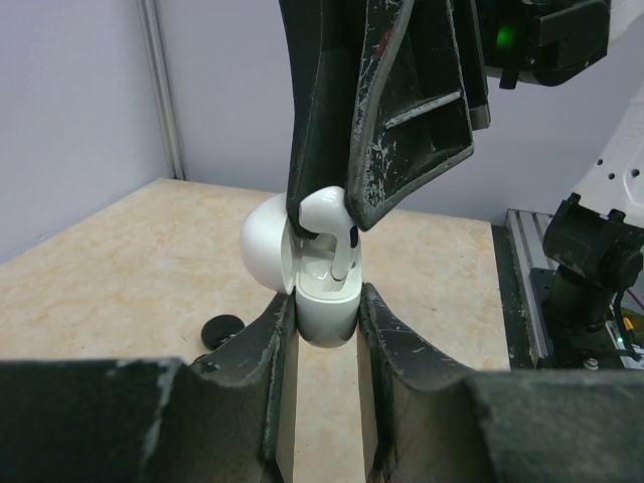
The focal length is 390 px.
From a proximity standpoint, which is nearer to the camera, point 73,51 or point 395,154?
point 395,154

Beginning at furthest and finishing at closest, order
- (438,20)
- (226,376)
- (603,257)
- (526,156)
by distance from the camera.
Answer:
1. (526,156)
2. (603,257)
3. (438,20)
4. (226,376)

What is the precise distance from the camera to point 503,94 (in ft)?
2.16

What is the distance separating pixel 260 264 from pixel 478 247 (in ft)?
1.91

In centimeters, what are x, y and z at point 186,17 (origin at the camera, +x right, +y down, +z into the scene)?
(-27.2, -43.5, 75.4)

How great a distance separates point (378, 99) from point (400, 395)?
0.09 metres

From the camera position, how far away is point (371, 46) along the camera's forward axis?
12.0 cm

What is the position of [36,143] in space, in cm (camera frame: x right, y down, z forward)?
(-45.4, -15.4, 60.7)

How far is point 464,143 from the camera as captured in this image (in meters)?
0.15

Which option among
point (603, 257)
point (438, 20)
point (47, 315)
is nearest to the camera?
point (438, 20)

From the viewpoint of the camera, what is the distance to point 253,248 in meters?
0.12

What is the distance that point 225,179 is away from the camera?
908 millimetres

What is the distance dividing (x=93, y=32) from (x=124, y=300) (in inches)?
19.05

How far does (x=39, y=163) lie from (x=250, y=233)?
67.1cm

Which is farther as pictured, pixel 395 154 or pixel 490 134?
pixel 490 134

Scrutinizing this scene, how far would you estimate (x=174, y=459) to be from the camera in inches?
1.45

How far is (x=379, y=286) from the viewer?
1.778 feet

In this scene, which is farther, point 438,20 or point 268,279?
point 438,20

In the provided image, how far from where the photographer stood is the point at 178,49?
0.79 metres

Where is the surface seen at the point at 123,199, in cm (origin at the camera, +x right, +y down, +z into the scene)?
(-40.6, -8.5, 77.9)

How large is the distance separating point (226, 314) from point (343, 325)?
36.5 cm

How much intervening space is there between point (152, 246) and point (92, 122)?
0.27 m

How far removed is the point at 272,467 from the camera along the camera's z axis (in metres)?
0.07
